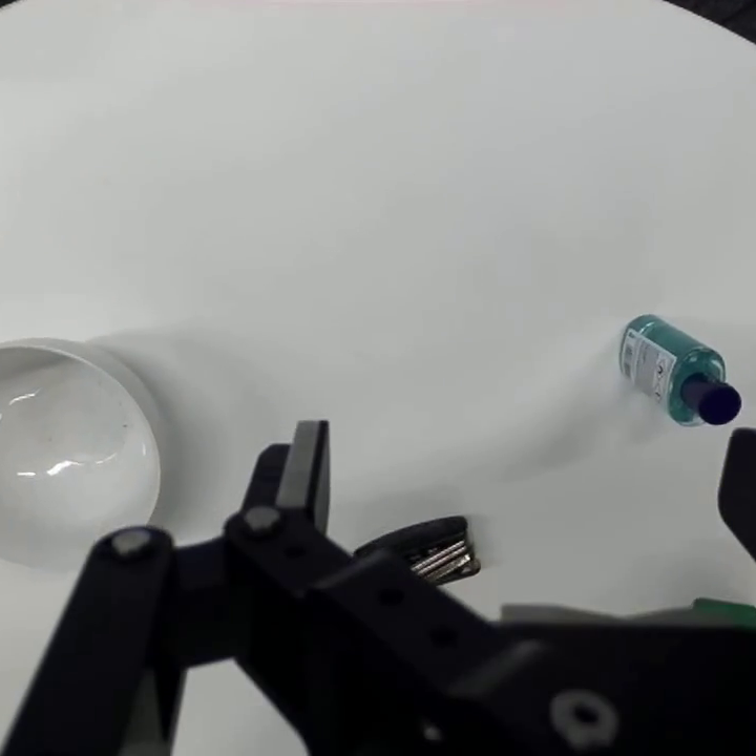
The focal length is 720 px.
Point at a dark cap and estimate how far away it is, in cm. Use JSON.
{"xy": [709, 395], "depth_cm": 39.2}
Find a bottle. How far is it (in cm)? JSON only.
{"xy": [671, 365], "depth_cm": 42.2}
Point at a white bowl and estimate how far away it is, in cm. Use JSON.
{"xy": [37, 463], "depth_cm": 50.4}
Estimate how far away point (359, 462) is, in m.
0.528
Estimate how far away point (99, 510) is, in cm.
51.1
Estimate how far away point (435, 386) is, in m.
0.511
